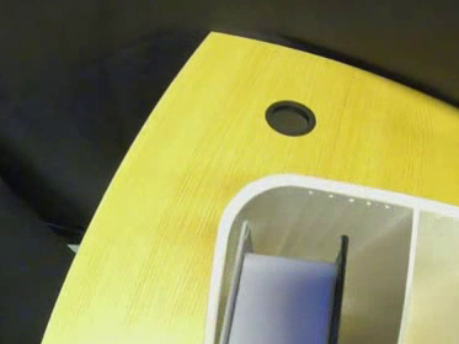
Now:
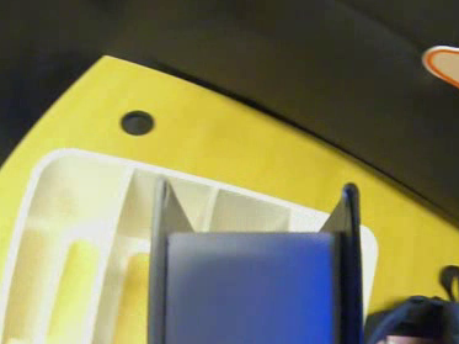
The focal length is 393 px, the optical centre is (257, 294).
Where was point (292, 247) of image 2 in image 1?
moved
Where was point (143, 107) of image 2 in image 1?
[290, 97]
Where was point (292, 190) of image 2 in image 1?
out of view
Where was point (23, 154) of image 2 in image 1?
[133, 175]
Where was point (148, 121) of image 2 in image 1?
[303, 115]
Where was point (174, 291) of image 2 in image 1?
moved
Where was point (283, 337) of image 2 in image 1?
moved
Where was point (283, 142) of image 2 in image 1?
out of view
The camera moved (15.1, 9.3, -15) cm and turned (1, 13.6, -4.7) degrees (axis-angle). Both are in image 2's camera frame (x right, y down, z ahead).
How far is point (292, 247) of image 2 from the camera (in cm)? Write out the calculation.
Match in image 1: it moved, so can't triangulate
Depth ≈ 7.1 cm
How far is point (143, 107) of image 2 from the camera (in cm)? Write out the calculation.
Match in image 1: (290, 97)
Lens distortion: too large to triangulate
Depth ≈ 56.6 cm
